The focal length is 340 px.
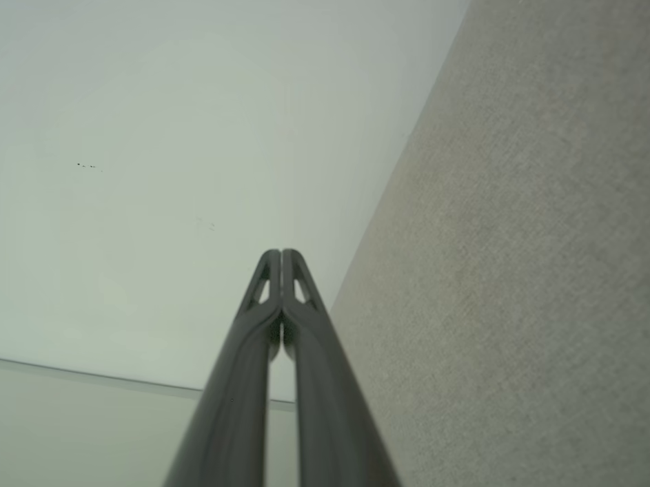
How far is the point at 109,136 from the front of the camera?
55.7 centimetres

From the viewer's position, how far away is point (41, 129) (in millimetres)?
537

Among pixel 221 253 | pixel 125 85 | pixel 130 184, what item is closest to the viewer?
pixel 125 85

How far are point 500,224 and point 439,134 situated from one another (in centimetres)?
12.8

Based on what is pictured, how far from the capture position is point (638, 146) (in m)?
0.152

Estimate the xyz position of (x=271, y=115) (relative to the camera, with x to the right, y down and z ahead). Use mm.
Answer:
(-90, -217, 562)

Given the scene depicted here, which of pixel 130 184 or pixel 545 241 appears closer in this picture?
pixel 545 241

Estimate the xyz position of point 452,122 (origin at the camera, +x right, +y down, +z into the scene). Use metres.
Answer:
(0.106, -0.102, 0.296)

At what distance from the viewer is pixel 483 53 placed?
27.1cm

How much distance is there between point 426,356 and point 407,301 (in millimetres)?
56

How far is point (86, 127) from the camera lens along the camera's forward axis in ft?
1.787

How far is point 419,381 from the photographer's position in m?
0.268

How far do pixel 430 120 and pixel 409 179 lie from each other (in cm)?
5.9

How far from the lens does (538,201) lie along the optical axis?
0.195 meters

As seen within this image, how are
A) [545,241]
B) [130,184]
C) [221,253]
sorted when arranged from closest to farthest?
1. [545,241]
2. [130,184]
3. [221,253]

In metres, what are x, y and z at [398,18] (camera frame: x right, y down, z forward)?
(0.105, -0.323, 0.491)

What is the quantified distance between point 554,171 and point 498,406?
0.426 feet

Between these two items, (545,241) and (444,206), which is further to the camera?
(444,206)

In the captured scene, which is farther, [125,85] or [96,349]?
[96,349]

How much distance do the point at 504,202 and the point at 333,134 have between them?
41.7 cm

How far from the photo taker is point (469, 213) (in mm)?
248

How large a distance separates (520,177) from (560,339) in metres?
0.092

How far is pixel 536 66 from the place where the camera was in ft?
0.698
